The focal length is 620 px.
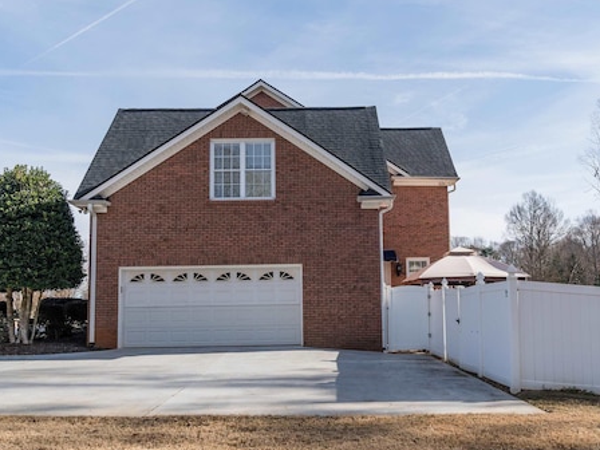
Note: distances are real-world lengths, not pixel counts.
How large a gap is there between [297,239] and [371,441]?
10.8 metres

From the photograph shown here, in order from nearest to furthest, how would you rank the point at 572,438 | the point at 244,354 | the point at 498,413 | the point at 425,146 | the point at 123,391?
the point at 572,438, the point at 498,413, the point at 123,391, the point at 244,354, the point at 425,146

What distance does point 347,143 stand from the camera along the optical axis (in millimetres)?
19006

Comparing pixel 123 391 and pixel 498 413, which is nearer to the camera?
pixel 498 413

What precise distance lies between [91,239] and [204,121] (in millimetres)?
4356

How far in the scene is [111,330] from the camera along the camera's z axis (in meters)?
16.3

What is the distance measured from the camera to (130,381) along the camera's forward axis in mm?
10320

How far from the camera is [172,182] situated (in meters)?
16.7

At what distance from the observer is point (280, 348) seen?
1545 centimetres

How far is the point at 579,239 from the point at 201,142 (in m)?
44.9

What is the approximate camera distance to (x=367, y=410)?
24.1ft

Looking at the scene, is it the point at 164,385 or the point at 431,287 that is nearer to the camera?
the point at 164,385

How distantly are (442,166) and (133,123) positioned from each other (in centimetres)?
1132

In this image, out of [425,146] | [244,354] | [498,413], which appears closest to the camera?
[498,413]

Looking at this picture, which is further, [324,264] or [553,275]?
[553,275]

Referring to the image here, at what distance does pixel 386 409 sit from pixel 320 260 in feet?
29.6

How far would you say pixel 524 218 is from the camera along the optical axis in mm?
50188

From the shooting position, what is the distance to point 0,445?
19.0 feet

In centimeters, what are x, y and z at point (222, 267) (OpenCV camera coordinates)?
(-201, 111, 1640)

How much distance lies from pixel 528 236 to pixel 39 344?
4118 cm

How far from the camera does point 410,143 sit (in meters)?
25.0

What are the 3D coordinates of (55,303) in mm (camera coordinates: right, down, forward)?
(-7558, 2436, 19604)

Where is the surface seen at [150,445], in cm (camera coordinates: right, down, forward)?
(-137, 203, 574)
